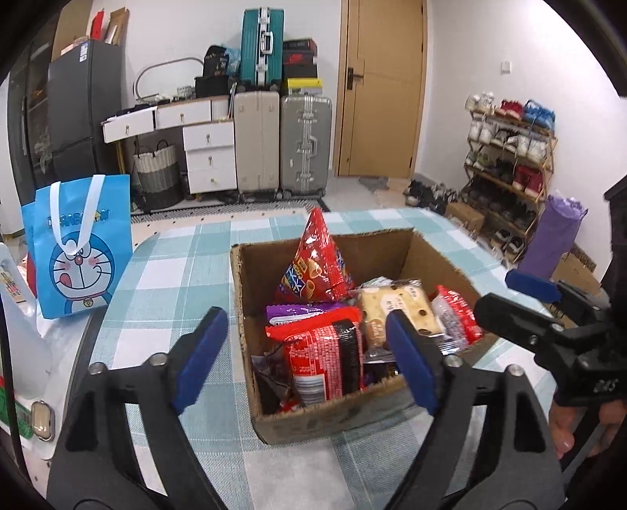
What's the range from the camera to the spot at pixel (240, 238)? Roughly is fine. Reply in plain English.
About 0.6 meters from the camera.
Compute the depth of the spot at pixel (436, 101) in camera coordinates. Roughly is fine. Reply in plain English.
Close to 2.4 meters.
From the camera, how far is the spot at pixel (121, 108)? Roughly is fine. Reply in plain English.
That's 1.7 meters.
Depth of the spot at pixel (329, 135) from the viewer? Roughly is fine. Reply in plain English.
2.3 meters or so.
